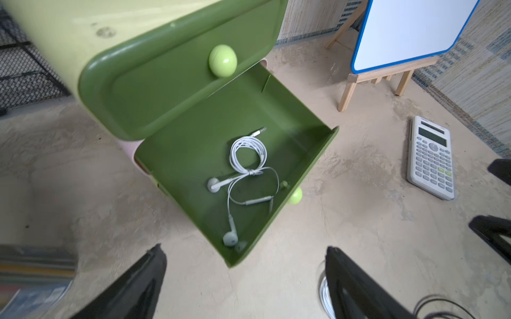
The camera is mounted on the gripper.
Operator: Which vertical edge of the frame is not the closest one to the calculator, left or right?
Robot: left
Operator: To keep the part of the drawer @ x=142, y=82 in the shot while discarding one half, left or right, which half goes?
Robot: right
